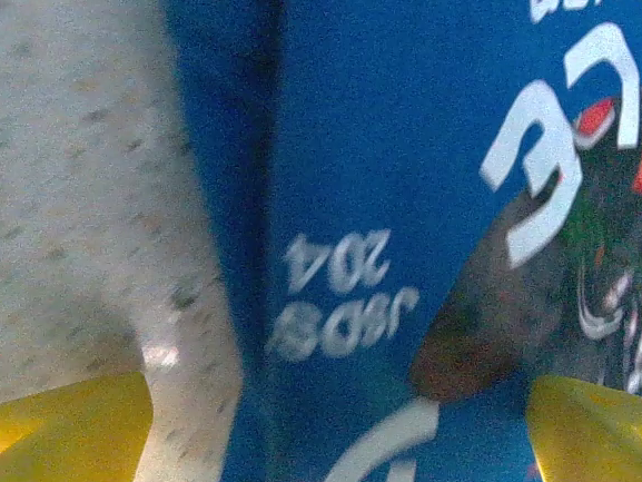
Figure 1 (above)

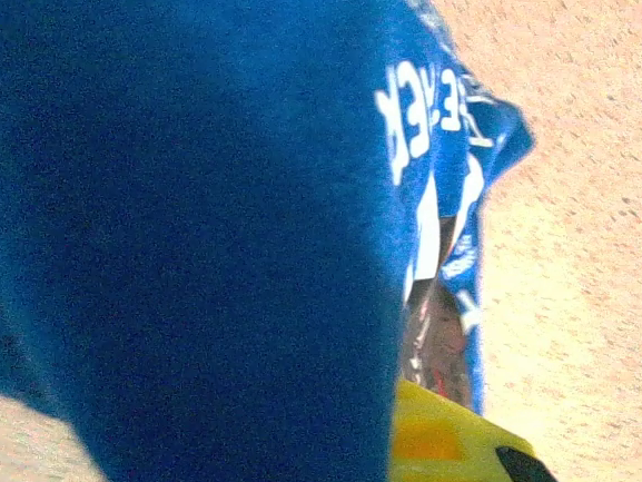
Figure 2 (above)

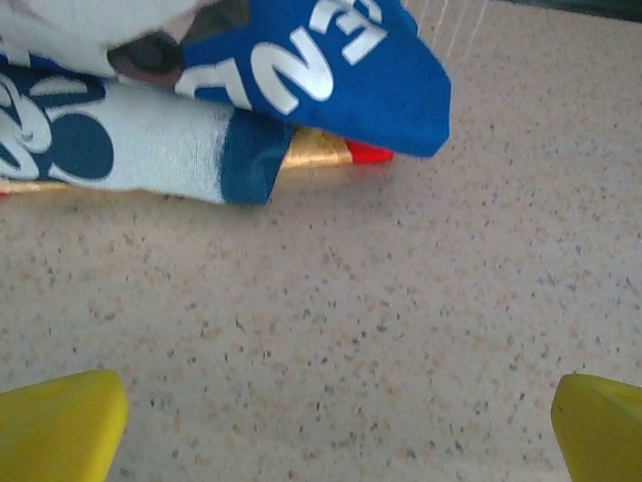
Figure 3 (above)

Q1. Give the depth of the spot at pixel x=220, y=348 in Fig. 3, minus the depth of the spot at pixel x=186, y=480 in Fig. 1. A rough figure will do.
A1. 43 mm.

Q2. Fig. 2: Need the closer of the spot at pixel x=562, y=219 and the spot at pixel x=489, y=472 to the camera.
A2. The spot at pixel x=489, y=472.

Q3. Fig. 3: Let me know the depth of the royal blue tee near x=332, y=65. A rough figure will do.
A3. 161 mm.

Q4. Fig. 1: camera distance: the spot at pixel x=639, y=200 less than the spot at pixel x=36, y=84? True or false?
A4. False.

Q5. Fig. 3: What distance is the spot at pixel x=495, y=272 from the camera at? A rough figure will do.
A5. 196 mm.

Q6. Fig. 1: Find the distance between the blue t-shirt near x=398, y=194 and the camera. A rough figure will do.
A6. 68 mm.

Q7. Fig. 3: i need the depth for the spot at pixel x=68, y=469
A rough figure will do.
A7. 77 mm.

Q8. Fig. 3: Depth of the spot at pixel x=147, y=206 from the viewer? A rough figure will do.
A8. 200 mm.

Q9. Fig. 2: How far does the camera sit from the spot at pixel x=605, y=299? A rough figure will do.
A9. 266 mm.

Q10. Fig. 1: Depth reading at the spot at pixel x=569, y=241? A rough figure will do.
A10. 92 mm.

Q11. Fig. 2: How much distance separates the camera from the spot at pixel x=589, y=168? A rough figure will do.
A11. 275 mm.

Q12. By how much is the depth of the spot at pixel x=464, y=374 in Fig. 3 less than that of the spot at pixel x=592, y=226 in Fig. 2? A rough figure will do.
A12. 108 mm.

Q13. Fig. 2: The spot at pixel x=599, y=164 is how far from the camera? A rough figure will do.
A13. 276 mm.

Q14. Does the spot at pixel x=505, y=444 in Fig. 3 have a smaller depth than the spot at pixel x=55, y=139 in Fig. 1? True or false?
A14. False.

